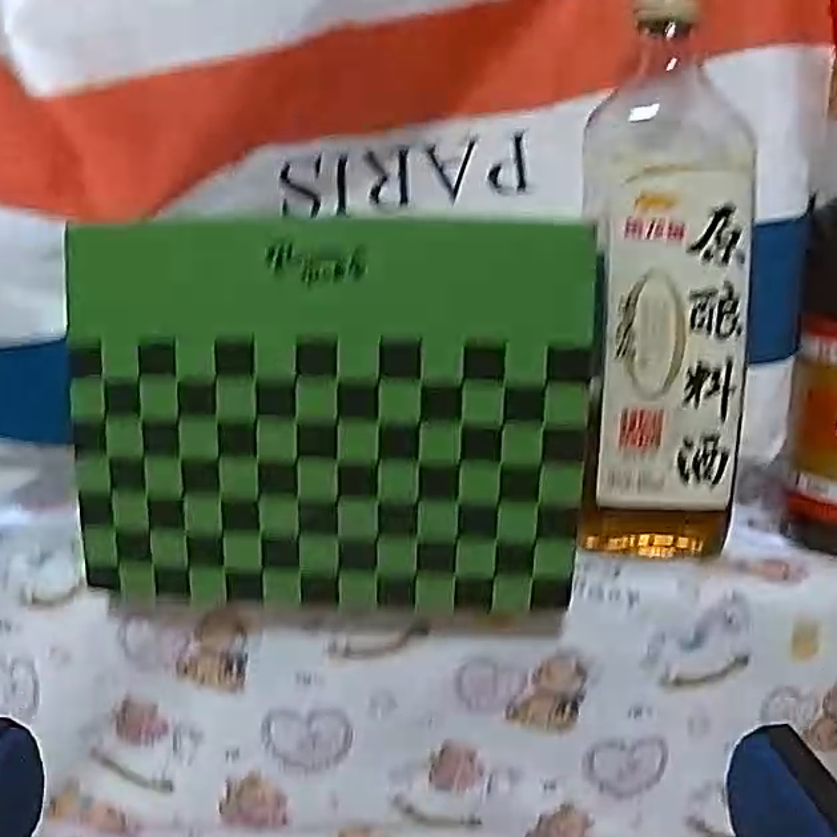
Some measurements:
Can you estimate how wide the green checkered box located at (332, 414) actually is? Report lengths in meters. No need to be exact. Leave out the unit.
Answer:
0.17
